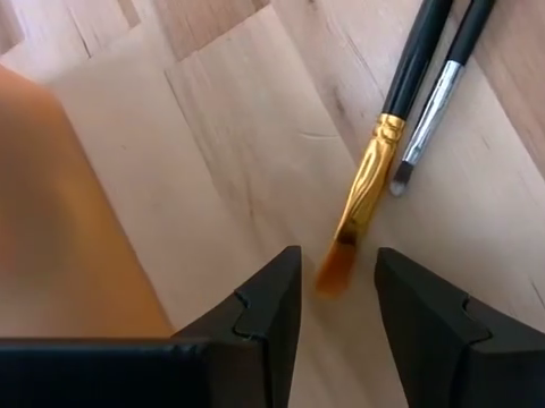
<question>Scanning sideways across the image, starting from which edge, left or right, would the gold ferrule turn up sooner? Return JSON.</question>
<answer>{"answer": "right"}</answer>
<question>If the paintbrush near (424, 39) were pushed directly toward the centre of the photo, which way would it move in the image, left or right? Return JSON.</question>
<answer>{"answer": "left"}</answer>
